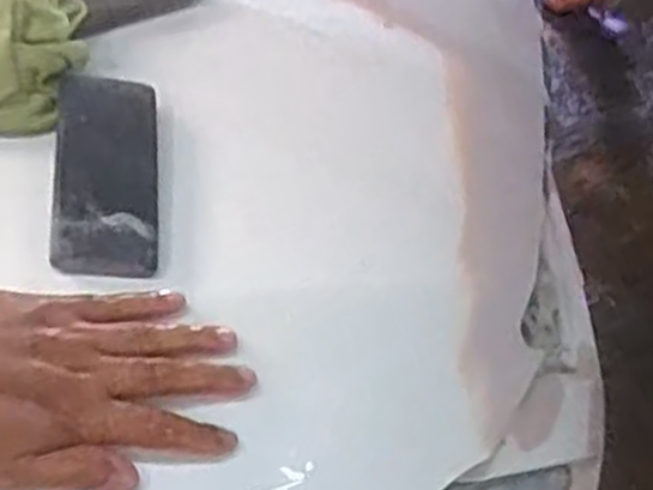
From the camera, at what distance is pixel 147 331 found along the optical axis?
0.510 meters

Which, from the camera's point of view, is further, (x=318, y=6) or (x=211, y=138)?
(x=318, y=6)

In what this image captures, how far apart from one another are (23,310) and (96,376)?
0.049 metres

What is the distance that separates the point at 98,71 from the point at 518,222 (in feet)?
1.065

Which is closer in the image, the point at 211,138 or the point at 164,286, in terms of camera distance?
the point at 164,286

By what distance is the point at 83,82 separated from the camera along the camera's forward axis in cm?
61.8

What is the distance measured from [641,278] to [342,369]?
62.15 inches

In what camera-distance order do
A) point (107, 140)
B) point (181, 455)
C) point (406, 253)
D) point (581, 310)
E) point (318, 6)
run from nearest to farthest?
point (181, 455)
point (107, 140)
point (406, 253)
point (318, 6)
point (581, 310)

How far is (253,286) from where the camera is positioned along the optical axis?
1.878 ft

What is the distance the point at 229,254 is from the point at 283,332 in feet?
0.188

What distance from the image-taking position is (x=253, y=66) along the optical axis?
0.700 metres

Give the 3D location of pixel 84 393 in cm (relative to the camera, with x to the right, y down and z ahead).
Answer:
(-11.9, 7.4, 47.7)

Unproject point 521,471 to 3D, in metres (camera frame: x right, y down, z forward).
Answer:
(0.143, 0.166, 0.683)

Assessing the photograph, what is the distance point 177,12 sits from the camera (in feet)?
2.315

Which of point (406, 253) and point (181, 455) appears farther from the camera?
point (406, 253)

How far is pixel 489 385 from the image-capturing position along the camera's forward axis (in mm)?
655

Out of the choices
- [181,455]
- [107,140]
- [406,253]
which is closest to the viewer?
[181,455]

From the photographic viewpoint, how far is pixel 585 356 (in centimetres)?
94.4

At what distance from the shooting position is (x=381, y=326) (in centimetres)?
61.3

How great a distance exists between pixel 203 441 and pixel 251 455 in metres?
0.036

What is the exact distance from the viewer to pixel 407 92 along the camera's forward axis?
0.754 meters

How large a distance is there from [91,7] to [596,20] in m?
2.321

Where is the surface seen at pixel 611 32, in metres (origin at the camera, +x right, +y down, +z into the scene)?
(0.799, -0.595, 2.637)
